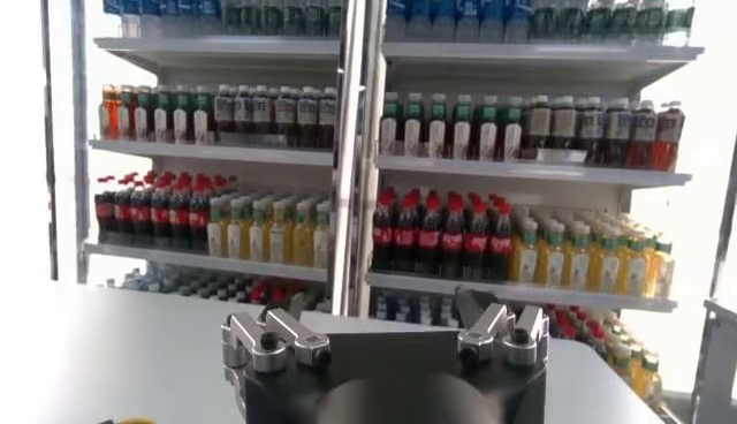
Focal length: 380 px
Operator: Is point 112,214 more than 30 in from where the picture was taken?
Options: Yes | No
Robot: Yes
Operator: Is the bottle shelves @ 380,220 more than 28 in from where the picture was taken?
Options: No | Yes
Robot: Yes
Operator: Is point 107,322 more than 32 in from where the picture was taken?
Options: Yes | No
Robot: No
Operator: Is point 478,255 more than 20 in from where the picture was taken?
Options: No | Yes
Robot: Yes
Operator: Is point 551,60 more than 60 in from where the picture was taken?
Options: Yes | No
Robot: No
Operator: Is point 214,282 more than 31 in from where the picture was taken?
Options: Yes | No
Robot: Yes
